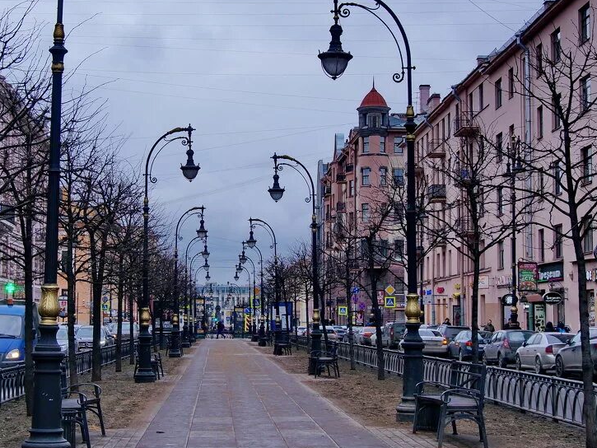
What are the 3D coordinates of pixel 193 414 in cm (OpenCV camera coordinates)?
(-200, 361, 2018)

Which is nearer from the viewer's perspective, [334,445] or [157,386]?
[334,445]

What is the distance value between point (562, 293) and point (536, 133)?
29.1 feet

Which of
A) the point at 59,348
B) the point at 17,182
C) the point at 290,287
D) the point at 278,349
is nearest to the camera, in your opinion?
the point at 59,348

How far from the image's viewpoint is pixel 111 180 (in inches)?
1368

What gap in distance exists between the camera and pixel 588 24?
4636cm

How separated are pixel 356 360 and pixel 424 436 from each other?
80.0ft

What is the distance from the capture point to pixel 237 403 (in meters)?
22.8

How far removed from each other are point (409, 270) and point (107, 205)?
32.0 ft

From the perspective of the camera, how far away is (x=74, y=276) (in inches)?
1059

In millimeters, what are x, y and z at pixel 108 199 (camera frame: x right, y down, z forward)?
(-5547, -708, 30887)

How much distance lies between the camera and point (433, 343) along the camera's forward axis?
158 feet

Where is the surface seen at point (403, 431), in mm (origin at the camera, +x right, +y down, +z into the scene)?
(1665, 3310, 17252)

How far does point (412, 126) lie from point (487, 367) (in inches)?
196

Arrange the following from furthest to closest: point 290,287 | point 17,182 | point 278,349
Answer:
1. point 290,287
2. point 278,349
3. point 17,182

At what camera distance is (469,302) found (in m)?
69.3

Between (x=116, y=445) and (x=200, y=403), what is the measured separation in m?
8.03

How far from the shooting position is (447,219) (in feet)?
225

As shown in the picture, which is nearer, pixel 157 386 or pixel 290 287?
pixel 157 386

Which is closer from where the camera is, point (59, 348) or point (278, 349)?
point (59, 348)

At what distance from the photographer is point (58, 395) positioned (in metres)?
13.0

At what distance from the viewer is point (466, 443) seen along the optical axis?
15.5 m

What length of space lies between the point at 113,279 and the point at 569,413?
85.8 feet
